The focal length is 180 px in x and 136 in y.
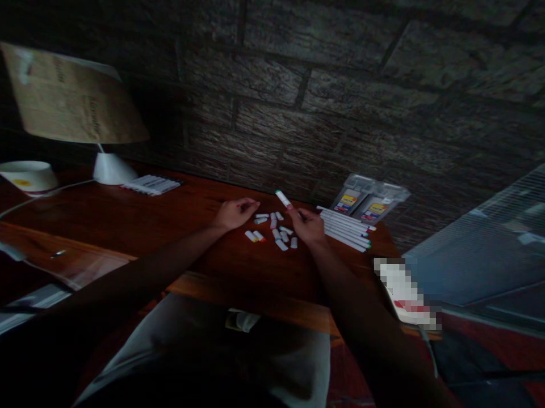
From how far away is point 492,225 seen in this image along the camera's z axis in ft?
6.112

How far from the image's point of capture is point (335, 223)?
1.675 feet

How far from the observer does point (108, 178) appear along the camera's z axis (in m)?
0.493

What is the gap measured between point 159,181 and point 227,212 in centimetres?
29.8

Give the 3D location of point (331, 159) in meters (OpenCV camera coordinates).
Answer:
(0.171, -0.169, 0.517)

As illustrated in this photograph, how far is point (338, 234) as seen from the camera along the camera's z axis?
47.6 centimetres

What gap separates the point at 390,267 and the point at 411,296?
83mm

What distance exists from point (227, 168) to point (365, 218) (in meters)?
0.488

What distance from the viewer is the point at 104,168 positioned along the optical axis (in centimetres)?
48.3

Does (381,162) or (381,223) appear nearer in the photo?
(381,162)

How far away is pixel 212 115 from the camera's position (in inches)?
19.99

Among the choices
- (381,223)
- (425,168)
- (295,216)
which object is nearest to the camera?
(295,216)

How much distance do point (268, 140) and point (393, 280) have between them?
0.556 m

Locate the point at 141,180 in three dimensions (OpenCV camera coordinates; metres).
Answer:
(-0.371, -0.087, 0.527)

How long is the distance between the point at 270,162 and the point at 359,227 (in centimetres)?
36.6

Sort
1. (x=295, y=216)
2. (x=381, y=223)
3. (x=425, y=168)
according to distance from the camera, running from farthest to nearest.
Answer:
(x=381, y=223)
(x=425, y=168)
(x=295, y=216)

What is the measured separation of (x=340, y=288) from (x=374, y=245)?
21.9cm

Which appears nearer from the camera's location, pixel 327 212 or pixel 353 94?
pixel 353 94

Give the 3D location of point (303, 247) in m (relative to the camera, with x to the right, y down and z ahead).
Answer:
(0.073, 0.134, 0.415)

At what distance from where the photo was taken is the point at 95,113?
0.355 m

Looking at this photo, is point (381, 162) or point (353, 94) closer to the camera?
point (353, 94)

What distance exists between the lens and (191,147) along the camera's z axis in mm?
591

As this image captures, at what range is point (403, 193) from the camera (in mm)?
468
